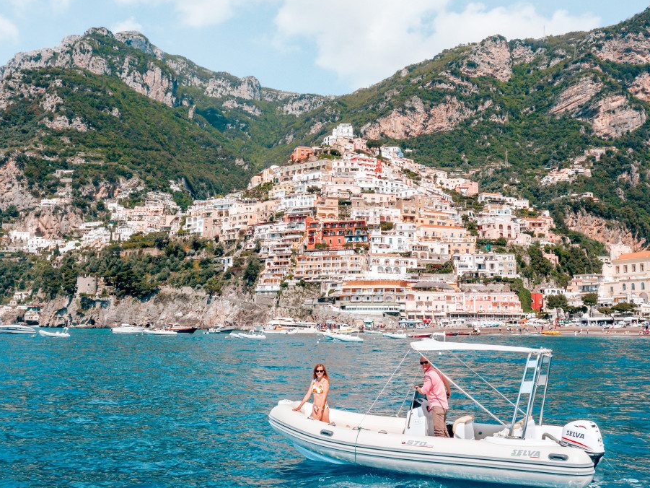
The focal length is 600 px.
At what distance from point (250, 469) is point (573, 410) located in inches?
483

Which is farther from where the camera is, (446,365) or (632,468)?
(446,365)

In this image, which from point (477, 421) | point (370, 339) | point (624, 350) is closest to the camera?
point (477, 421)

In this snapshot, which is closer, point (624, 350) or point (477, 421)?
point (477, 421)

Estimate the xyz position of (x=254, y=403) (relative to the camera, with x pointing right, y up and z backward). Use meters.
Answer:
(-2.65, -6.01, -22.51)

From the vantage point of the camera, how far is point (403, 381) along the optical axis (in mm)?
29547

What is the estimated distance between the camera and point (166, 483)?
12.8 metres

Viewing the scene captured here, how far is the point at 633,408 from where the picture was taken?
2134 cm

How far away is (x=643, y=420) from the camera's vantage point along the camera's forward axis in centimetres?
1921

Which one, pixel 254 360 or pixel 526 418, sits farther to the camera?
pixel 254 360

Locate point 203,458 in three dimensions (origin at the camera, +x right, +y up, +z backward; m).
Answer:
(-3.00, -5.31, -14.86)

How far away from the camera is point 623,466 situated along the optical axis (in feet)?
45.7

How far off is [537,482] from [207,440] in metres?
8.94

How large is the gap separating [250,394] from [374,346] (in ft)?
111

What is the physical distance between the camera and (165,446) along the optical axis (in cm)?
1604

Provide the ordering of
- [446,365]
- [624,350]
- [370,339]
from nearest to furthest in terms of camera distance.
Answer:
[446,365] < [624,350] < [370,339]

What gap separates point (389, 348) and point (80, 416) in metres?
36.8

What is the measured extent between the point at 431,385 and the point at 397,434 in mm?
1321

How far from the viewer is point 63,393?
2571 cm

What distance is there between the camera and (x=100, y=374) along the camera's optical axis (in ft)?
109

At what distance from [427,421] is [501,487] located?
6.66ft

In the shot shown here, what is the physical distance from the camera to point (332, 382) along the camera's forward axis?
29.1m

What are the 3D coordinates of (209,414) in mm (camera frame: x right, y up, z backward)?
(-3945, -5849, -20525)
